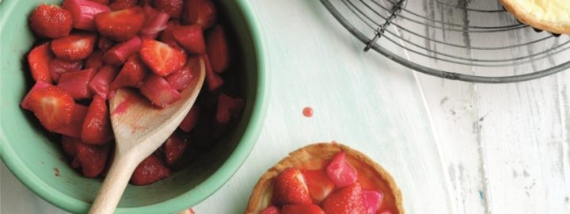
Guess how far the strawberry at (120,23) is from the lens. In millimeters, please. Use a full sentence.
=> The depth of the strawberry at (120,23) is 704 mm.
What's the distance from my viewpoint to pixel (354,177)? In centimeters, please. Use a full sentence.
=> Along the camera's viewing axis, pixel (354,177) is 77.8 cm out.
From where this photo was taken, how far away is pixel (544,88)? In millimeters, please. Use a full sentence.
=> Pixel (544,88) sits 879 mm from the camera.
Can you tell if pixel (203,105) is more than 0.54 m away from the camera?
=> Yep.
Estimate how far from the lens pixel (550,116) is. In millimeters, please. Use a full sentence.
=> Looking through the camera, pixel (550,116) is about 880 mm away.
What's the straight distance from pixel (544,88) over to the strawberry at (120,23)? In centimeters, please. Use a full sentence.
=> From pixel (544,88) to the strawberry at (120,23) it is 38.3 cm.
